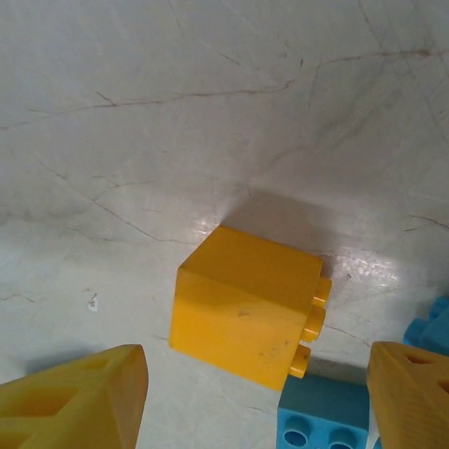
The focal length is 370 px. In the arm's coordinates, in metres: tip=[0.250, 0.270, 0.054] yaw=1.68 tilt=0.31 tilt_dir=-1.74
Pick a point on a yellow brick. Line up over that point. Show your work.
Yellow brick: pixel (246, 303)
Going straight down, the gripper lands at: (267, 337)
Offset right in the image ≈ -0.006 m
Offset up in the image ≈ 0.010 m
Image right, in the arm's axes = (cos(yaw), sin(yaw)) = (cos(1.68), sin(1.68)) = (-0.109, 0.994)
Image up, in the arm's axes = (-sin(yaw), cos(yaw)) = (-0.994, -0.109)
Move = offset right × image right + offset up × image up = -0.006 × (-0.109, 0.994) + 0.010 × (-0.994, -0.109) = (-0.009, -0.007) m
Target = tip + move = (0.250, 0.270) + (-0.009, -0.007) = (0.241, 0.263) m
Length of the move = √((-0.009)² + (-0.007)²) = 0.011 m
Lined up before the move (within 0.02 m)? 0.011 < 0.02, so yes
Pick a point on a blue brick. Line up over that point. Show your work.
Blue brick: pixel (325, 415)
Going straight down, the gripper lands at: (267, 337)
Offset right in the image ≈ 0.017 m
Offset up in the image ≈ -0.043 m
Image right, in the arm's axes = (cos(yaw), sin(yaw)) = (cos(1.68), sin(1.68)) = (-0.109, 0.994)
Image up, in the arm's axes = (-sin(yaw), cos(yaw)) = (-0.994, -0.109)
Move = offset right × image right + offset up × image up = 0.017 × (-0.109, 0.994) + (-0.043) × (-0.994, -0.109) = (0.041, 0.022) m
Target = tip + move = (0.250, 0.270) + (0.041, 0.022) = (0.291, 0.292) m
Length of the move = √(0.041² + 0.022²) = 0.047 m
Lined up before the move (within 0.02 m)? 0.047 ≥ 0.02, so no
